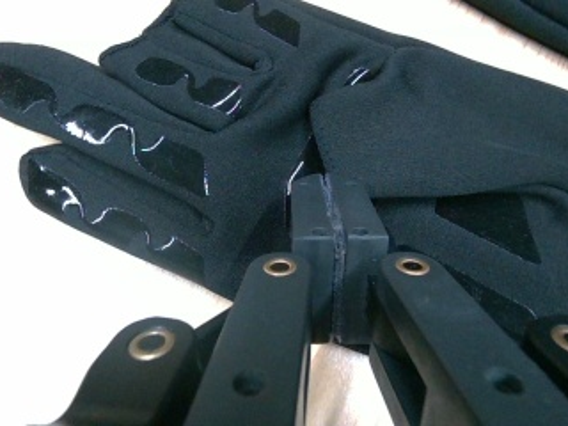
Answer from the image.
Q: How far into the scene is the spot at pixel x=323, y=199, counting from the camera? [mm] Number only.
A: 96
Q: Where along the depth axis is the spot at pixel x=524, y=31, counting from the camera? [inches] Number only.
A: 5.8
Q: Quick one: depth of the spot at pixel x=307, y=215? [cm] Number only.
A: 8.7
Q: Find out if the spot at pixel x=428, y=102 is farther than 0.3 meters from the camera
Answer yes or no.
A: No
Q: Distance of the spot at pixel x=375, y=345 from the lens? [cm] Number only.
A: 7.9
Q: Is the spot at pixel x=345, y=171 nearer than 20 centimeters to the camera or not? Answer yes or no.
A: Yes
